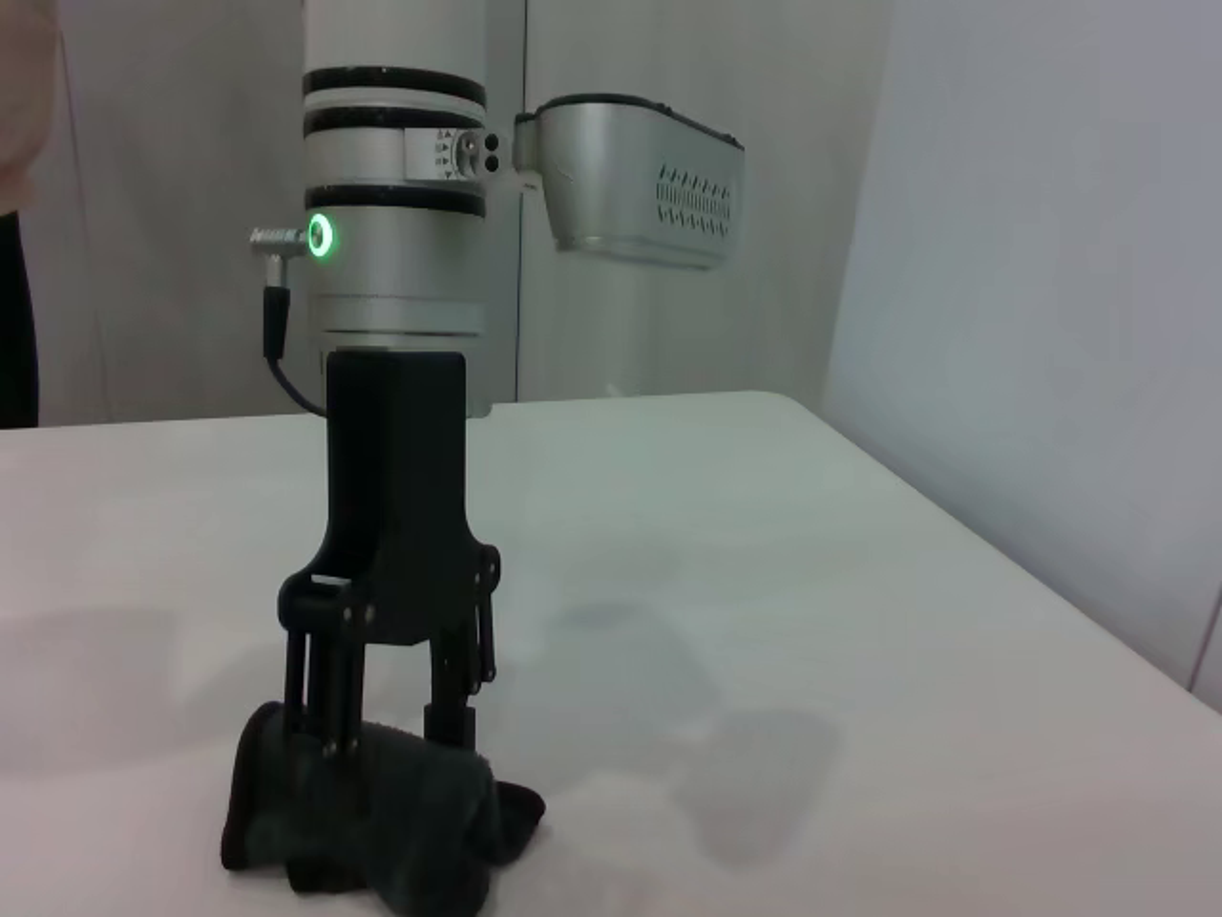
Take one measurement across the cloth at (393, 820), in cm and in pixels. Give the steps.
Actual span ~ 10.3 cm
Endpoints: (233, 786), (523, 848)
Span in pixels = sqrt((523 - 233)**2 + (848 - 786)**2) = 297 px
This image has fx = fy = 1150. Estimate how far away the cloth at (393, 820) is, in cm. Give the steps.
Depth = focal length * actual span / span in pixels = 1150 * 10.3 / 297 = 39.9 cm
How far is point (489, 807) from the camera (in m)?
0.396
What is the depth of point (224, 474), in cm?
66.4
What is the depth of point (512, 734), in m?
0.476
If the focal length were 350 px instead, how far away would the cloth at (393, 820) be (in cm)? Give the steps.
Depth = focal length * actual span / span in pixels = 350 * 10.3 / 297 = 12.1 cm
